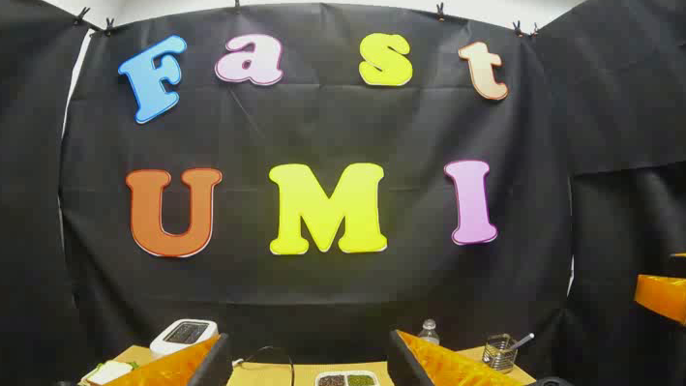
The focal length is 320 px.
**How far is the point at 449,22 from where the picture was taken? (in cm) No need to be exact. Tell me briefly.**
Depth: 103 cm.

**closer one? the point at 446,10 / the point at 478,193
Tell me briefly.**
I'd say the point at 478,193.

**Let me know the depth of the point at 277,151. (in cm) No need to be exact. Tell me briefly.**
Approximately 90 cm.

**Estimate how far from the lens the point at 92,29 is. (in cm) No need to be exact. Tell me briefly.**
Maybe 82 cm.

